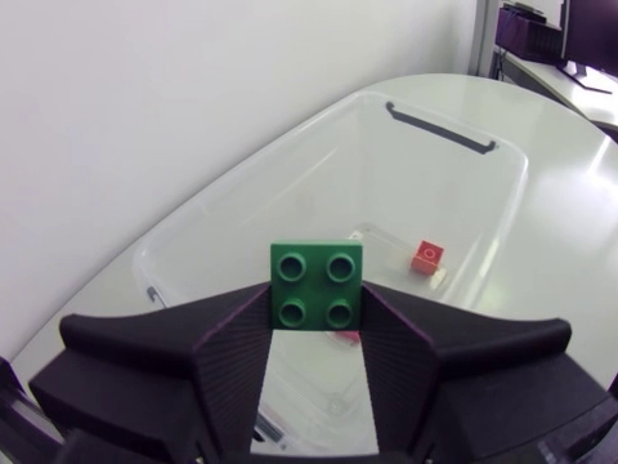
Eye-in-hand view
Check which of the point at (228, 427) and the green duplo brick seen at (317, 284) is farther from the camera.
The green duplo brick seen at (317, 284)
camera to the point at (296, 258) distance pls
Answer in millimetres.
99 mm
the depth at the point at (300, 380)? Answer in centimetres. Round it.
28 cm
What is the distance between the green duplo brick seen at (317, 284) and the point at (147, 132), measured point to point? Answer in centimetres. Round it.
39 cm
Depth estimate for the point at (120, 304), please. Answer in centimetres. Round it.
35 cm
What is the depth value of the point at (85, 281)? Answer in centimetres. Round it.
38 cm
